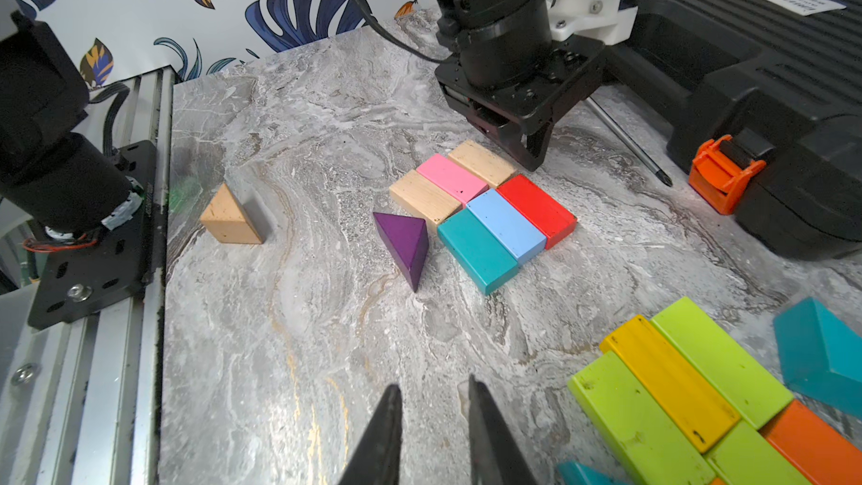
1. I need the approach-axis distance from the fingertips to the purple wedge @ (405, 243).
About 12.7 centimetres.
2. Measure the sideways offset of the purple wedge @ (405, 243) from the jaws.
About 2.4 centimetres left.
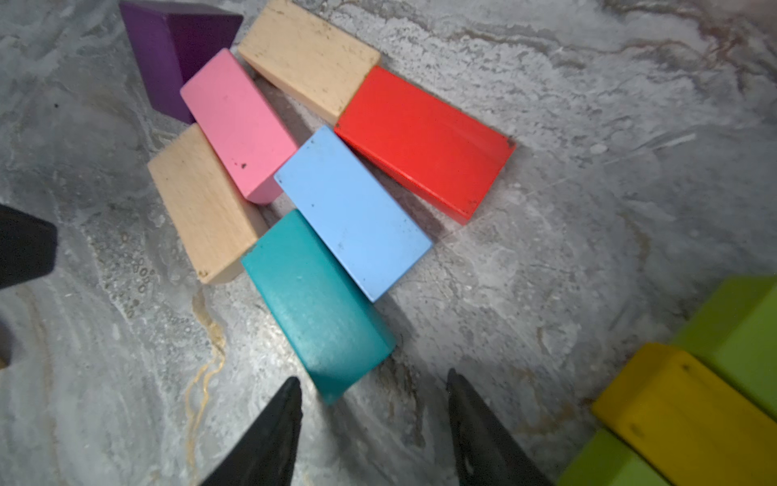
3. I need the approach-axis distance from the fingertips to the teal brick @ (315, 302).
About 1.2 centimetres.
4. Measure the sideways offset of the teal brick @ (315, 302) from the jaws.
About 2.2 centimetres left.
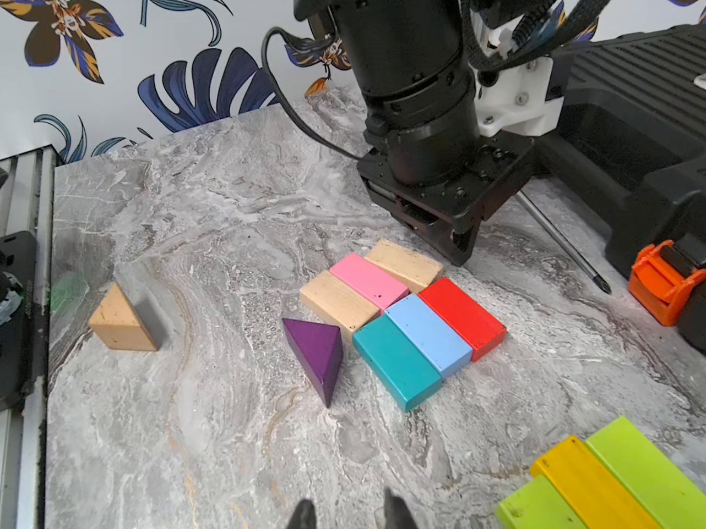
5. I need the approach-axis distance from the fingertips to the purple wedge @ (318, 350).
About 13.5 centimetres.
6. Measure the sideways offset of the purple wedge @ (318, 350) from the jaws.
About 2.4 centimetres left.
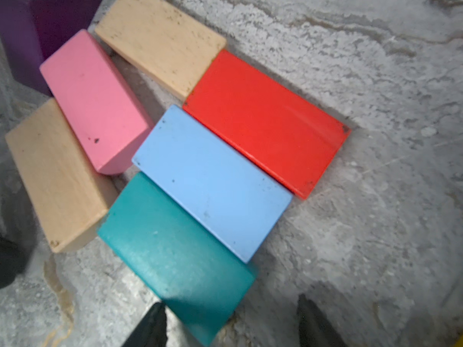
7. I need the approach-axis distance from the fingertips to the purple wedge @ (37, 24).
About 7.0 centimetres.
8. Measure the sideways offset of the pink brick @ (94, 105) from the jaws.
About 6.1 centimetres left.
